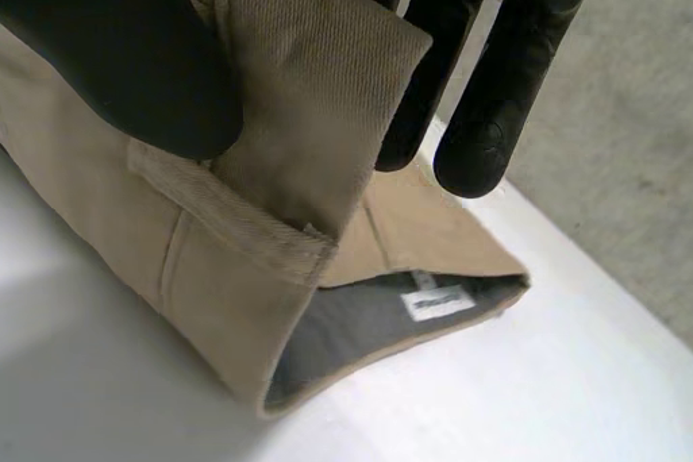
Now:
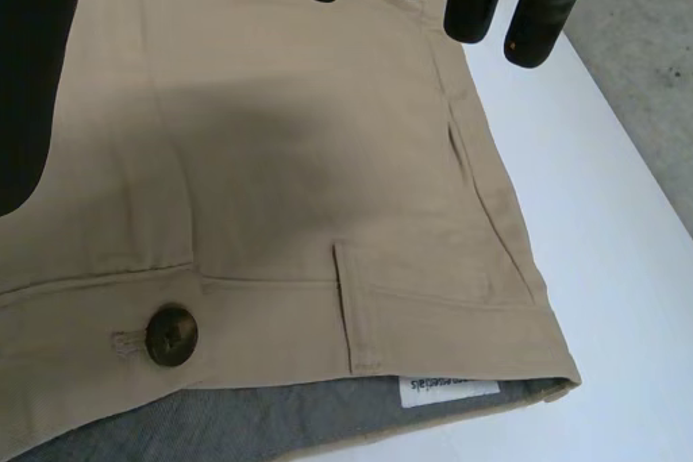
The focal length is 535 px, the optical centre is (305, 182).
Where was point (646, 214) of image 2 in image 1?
[518, 218]
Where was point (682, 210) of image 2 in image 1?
[544, 207]
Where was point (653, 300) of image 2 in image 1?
[556, 294]
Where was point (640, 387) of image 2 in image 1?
[584, 382]
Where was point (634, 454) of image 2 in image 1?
[608, 456]
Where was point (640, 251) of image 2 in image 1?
[528, 252]
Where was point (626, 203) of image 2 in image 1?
[499, 212]
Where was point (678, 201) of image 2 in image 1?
[538, 200]
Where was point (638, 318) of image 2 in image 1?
[553, 315]
